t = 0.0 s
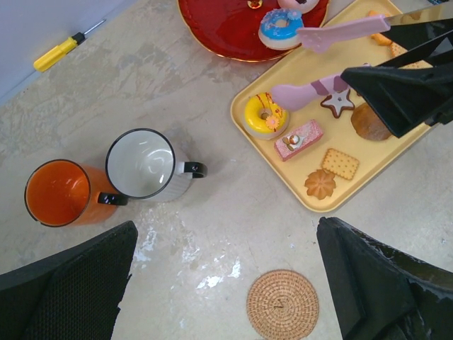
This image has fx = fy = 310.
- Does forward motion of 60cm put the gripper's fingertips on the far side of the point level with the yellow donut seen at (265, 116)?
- Yes.
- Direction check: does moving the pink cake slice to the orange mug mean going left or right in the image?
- Left.
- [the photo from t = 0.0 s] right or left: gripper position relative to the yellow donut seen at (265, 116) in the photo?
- Left.
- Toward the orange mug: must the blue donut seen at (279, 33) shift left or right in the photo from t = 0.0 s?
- Left.
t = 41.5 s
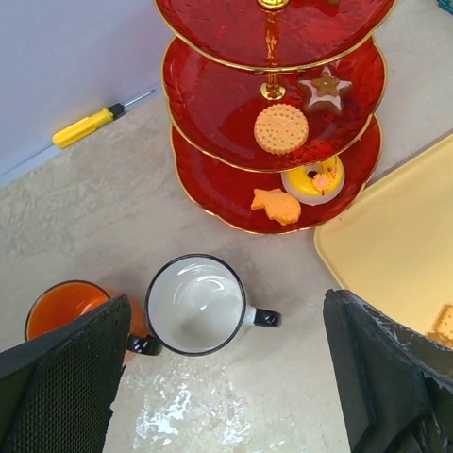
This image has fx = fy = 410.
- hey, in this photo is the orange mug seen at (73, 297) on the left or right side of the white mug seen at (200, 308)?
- Left.
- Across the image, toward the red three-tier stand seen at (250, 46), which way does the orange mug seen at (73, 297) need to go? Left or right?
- Right.
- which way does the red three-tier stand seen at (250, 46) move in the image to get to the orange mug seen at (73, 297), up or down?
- Down.
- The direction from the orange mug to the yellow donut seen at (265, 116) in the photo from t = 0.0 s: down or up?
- Up.
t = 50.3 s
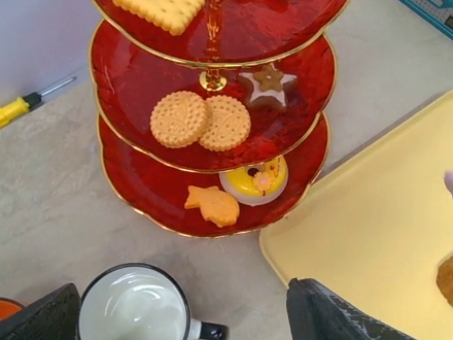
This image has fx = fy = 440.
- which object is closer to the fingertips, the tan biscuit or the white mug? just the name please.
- The tan biscuit.
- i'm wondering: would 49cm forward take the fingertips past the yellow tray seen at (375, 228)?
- Yes.
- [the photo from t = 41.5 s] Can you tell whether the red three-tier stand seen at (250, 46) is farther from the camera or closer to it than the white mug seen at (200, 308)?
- Closer.
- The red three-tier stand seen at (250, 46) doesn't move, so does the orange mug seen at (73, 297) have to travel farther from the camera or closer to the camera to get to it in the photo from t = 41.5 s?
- Closer.
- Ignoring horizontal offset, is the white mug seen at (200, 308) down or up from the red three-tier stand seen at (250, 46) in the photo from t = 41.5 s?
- Down.
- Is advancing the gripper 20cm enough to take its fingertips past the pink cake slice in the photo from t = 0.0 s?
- No.
